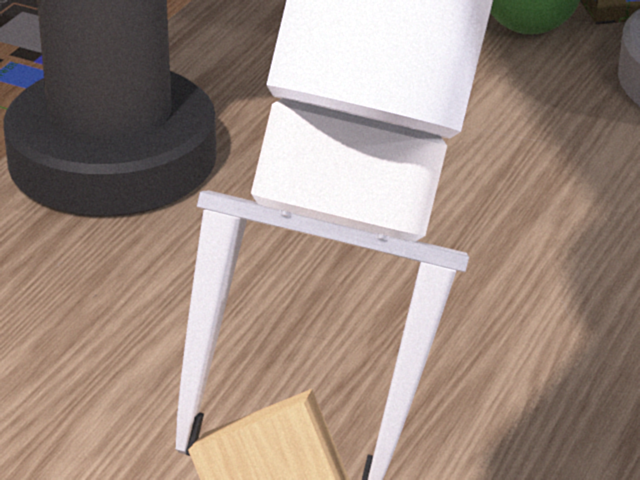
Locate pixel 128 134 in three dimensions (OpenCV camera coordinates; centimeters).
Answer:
(-10.7, -5.9, 101.2)

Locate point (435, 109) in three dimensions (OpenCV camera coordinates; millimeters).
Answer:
(38, -43, 600)

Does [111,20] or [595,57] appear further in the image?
[595,57]

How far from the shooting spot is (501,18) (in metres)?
1.173

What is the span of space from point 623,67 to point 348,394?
345 millimetres

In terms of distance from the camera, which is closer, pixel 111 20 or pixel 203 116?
pixel 111 20

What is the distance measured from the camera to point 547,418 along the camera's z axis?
87.6cm

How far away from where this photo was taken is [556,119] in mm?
1105

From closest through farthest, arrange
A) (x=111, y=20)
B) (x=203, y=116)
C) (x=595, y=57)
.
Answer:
(x=111, y=20) < (x=203, y=116) < (x=595, y=57)

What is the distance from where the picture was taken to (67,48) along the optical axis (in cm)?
98.2

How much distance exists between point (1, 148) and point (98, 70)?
1.569 meters

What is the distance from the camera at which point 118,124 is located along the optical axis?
39.59 inches

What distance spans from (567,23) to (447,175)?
0.208 m

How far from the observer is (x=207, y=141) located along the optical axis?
1029mm

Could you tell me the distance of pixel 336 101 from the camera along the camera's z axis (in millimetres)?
594

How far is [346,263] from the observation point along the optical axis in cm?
98.0

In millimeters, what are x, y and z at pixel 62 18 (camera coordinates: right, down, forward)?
(-139, -119, 972)

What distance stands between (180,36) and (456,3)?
1.993ft

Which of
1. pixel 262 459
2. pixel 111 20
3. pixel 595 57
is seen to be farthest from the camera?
pixel 595 57

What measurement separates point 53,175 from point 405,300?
0.688 feet

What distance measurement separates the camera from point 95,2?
96.2 cm

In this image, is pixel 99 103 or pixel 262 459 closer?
pixel 262 459

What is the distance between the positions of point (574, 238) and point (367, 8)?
43.6cm
